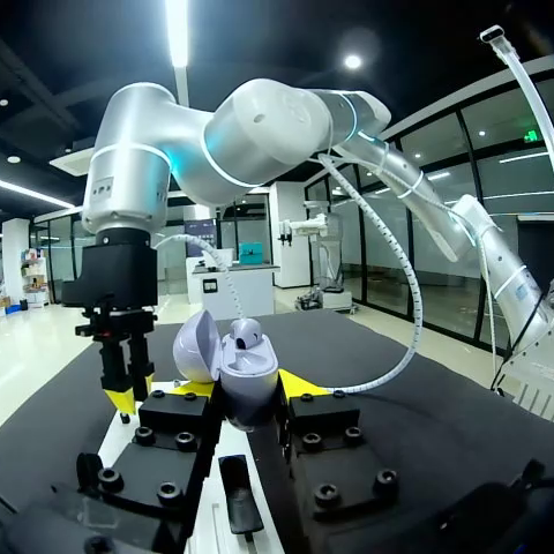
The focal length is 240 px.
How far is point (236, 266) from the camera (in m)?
2.781
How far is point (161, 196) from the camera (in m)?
0.223
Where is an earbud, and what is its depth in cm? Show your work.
Position in the image: (246, 334)
Edges: (245, 319), (245, 349)
Size in the image = 349 - 319 = 30 px
True size ≈ 1.5 cm
Distance from the camera = focal length × true size / size in the image = 240 × 1.5 / 30 = 12.0 cm
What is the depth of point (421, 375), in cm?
28.4
